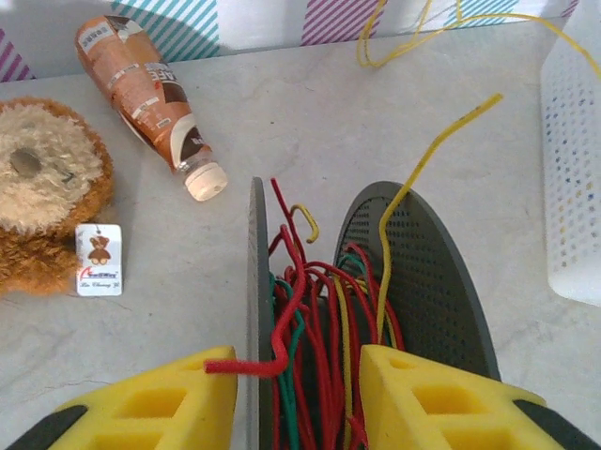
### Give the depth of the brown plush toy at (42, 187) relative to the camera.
223 millimetres

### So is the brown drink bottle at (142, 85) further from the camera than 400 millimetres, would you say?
no

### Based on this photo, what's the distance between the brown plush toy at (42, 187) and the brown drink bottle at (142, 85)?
112 millimetres

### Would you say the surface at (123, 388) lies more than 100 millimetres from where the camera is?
no

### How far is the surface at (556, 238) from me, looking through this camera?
327 millimetres

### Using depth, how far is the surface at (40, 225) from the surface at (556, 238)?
410 millimetres

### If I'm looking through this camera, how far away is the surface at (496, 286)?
328 millimetres

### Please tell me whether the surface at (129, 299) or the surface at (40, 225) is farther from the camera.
the surface at (129, 299)

